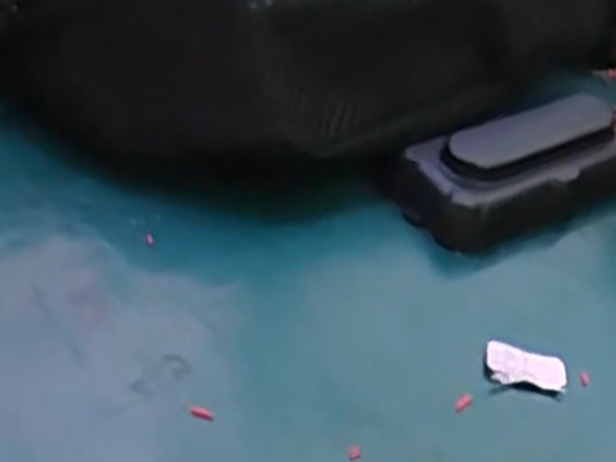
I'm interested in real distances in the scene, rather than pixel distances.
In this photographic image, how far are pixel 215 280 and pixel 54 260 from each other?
5.8 cm

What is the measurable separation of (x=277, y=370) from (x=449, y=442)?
0.187 feet

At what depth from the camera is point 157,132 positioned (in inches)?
14.63

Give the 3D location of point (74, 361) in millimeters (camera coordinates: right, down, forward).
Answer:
(-73, 41, 314)

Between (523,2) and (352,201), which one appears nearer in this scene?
(352,201)

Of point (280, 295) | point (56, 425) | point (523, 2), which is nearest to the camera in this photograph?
point (56, 425)

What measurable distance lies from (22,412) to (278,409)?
77mm

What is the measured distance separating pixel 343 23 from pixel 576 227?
0.122 m

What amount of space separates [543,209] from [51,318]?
0.619 feet

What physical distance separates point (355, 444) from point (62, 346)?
0.099m

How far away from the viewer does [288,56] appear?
0.378 m

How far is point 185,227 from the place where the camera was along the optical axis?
14.60 inches

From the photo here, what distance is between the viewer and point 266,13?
0.365m

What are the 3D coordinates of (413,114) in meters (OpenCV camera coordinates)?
(0.042, -0.046, 0.399)

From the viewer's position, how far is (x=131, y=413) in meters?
0.302

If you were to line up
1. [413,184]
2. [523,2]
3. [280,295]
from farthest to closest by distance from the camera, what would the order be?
[523,2]
[413,184]
[280,295]

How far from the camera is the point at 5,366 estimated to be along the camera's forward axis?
1.023ft

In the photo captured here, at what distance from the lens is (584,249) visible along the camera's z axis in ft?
1.281

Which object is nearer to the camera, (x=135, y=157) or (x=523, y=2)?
(x=135, y=157)

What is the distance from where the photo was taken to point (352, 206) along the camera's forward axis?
387 mm

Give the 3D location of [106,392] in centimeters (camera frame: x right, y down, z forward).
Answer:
(-6.1, 4.9, 30.5)

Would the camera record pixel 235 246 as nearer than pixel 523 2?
Yes

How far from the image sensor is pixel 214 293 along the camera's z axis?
345 millimetres
